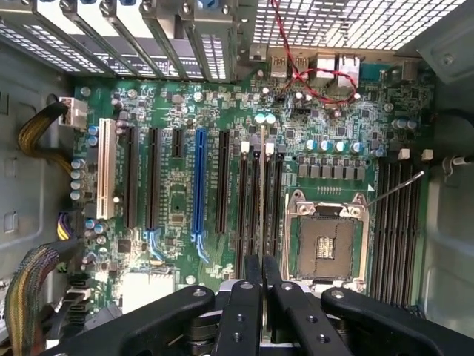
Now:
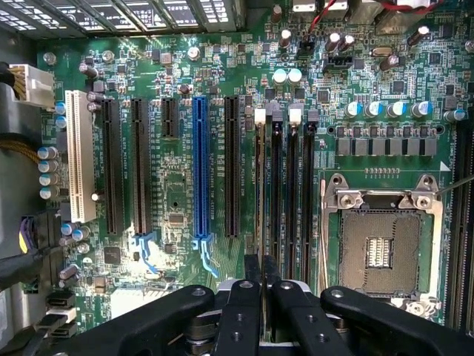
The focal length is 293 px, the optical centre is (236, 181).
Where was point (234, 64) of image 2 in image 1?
[227, 107]
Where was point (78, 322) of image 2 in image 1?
[92, 300]
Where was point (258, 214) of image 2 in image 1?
[240, 217]
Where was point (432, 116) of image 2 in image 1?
[363, 152]
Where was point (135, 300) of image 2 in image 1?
[142, 280]
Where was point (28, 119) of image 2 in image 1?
[64, 136]
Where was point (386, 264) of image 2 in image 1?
[330, 256]
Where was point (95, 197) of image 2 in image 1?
[117, 200]
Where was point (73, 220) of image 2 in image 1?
[98, 217]
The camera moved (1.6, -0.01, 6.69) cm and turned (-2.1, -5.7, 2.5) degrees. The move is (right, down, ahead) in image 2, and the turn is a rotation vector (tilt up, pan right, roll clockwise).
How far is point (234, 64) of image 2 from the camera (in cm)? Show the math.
Match in image 1: (227, 107)
Lens distortion: small
Corrected for the turn = (227, 107) rotated by (2.1, 5.7, -2.5) degrees = (253, 95)
Disparity in y = 95 - 64 = 31 px
Pixels from centre = 95 - 181 = -86 px
Depth = (focal length * move down - pixels from centre * move ahead) / disparity = (293 * (-0.01) - (-86) * 6.69) / 31 = (-2.93 - (-575.34)) / 31 = 572.41 / 31 = 18.5 cm
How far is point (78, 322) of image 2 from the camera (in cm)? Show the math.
Match in image 1: (92, 300)
Lens distortion: small
Corrected for the turn = (92, 300) rotated by (2.1, 5.7, -2.5) degrees = (133, 288)
Disparity in x = 133 - 78 = 55 px
Pixels from centre = 133 - 236 = -103 px
Depth = (focal length * move right - pixels from centre * move ahead) / disparity = (293 * 1.6 - (-103) * 6.69) / 55 = (468.8 - (-689.07)) / 55 = 1157.87 / 55 = 21.1 cm
